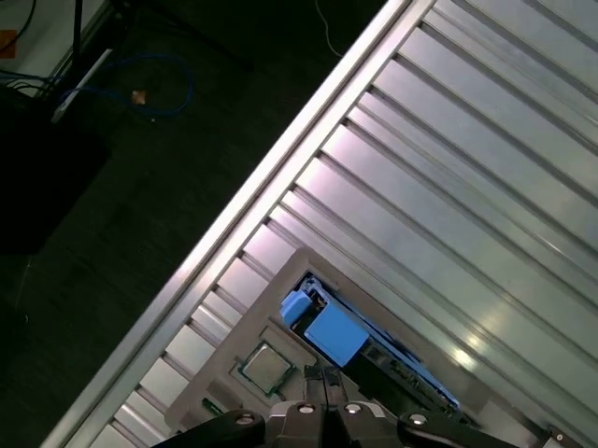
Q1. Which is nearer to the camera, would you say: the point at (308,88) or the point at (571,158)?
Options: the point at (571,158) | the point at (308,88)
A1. the point at (571,158)

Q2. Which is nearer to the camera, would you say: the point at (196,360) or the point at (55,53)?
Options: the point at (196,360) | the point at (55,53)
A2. the point at (196,360)

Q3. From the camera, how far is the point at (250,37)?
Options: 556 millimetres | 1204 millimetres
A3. 1204 millimetres

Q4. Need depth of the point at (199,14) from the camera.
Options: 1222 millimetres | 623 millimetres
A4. 1222 millimetres

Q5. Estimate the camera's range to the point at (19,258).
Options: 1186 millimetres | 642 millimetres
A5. 1186 millimetres

